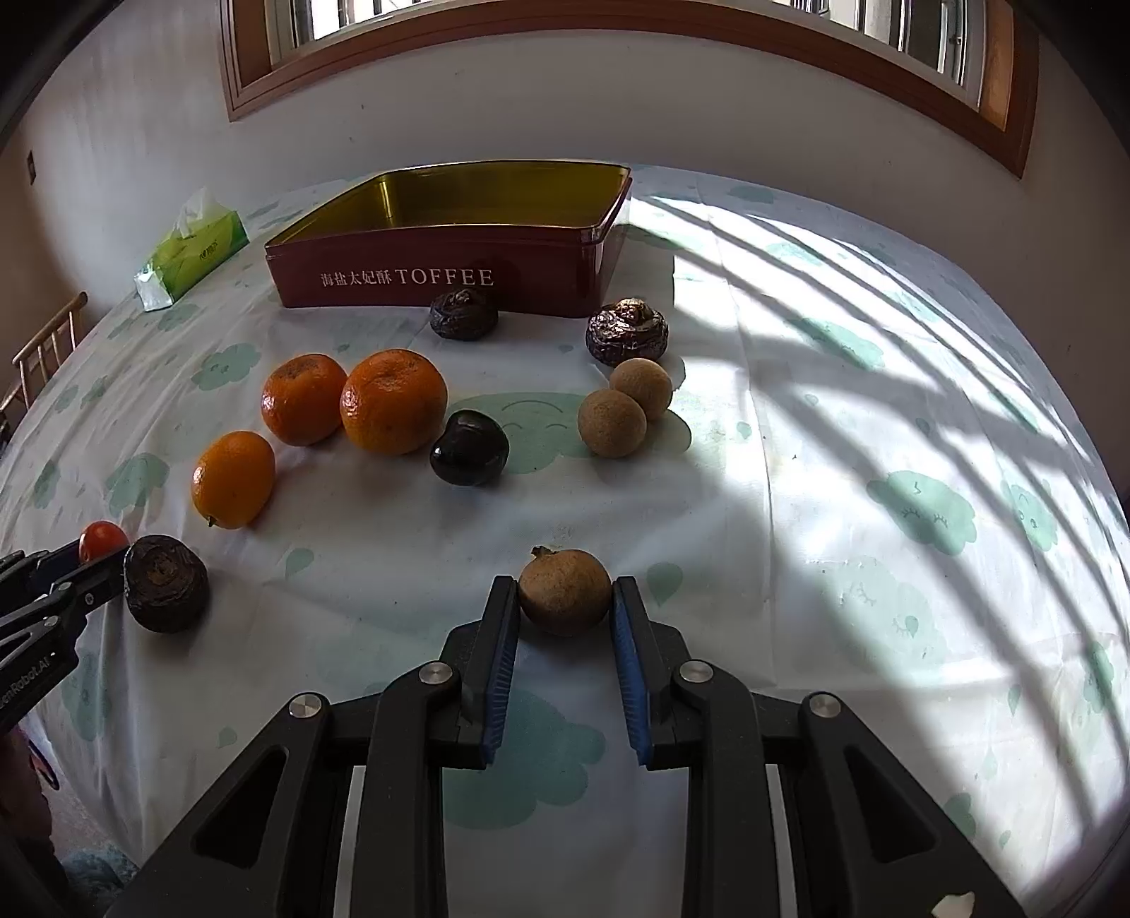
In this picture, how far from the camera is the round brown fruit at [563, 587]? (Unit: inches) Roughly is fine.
4
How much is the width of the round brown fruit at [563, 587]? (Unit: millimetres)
25
